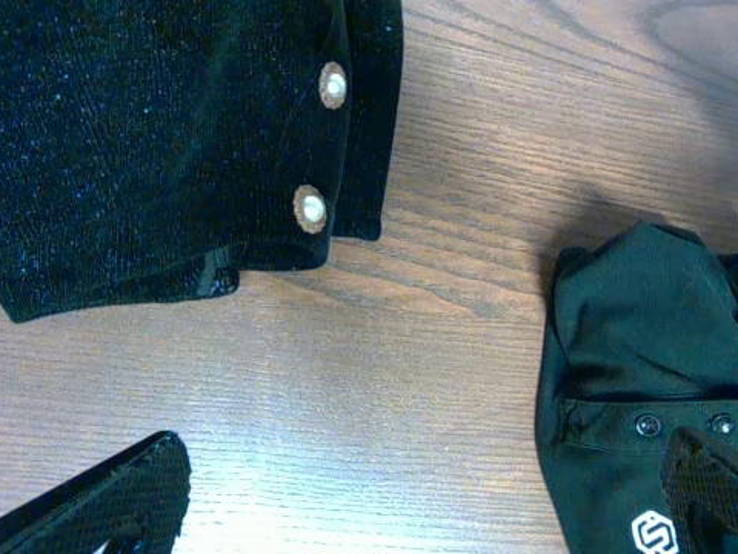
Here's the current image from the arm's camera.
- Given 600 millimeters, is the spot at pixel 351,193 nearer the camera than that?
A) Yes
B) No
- A
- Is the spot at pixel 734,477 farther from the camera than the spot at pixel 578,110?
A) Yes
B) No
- B
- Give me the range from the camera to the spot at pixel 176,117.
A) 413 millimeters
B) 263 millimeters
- B
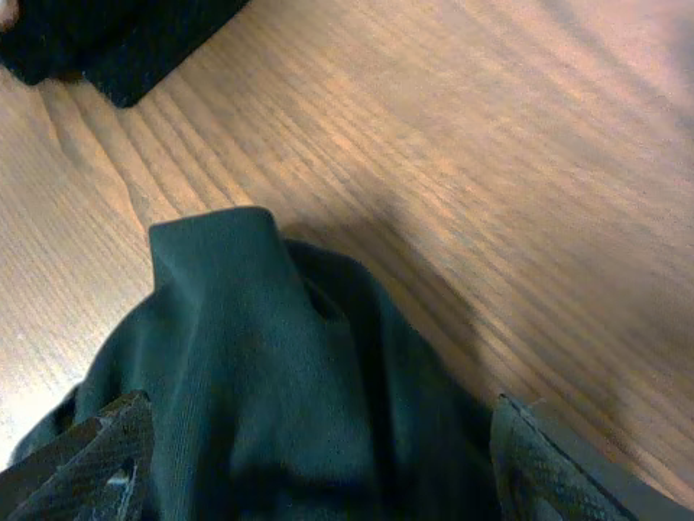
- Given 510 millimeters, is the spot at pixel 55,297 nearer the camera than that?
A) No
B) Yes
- B
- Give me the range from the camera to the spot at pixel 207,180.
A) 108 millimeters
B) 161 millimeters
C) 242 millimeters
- C
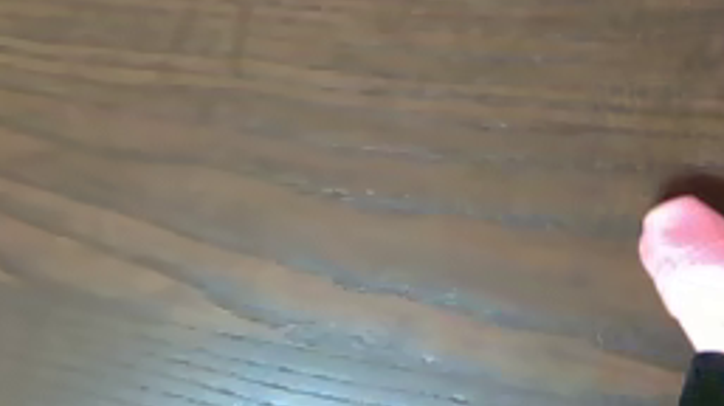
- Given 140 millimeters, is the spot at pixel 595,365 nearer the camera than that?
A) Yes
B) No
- B
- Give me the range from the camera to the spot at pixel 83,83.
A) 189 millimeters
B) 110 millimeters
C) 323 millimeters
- C
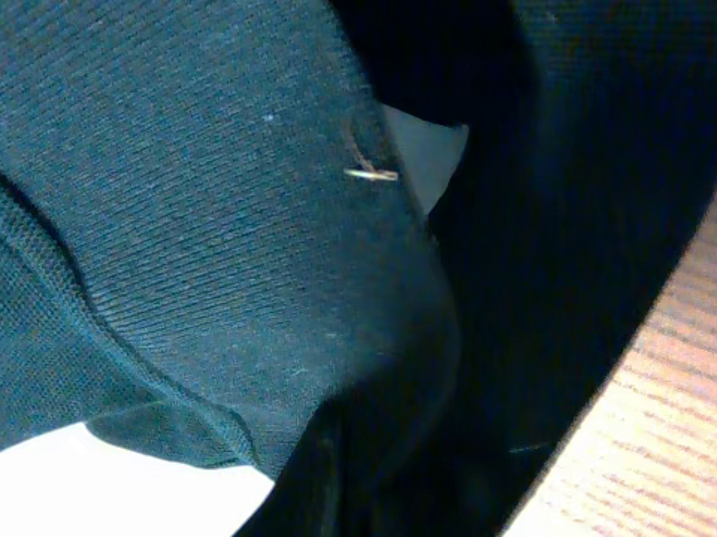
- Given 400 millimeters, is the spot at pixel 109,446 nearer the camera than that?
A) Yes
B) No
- A
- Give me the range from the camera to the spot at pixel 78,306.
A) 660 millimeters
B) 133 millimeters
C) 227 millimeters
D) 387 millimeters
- B
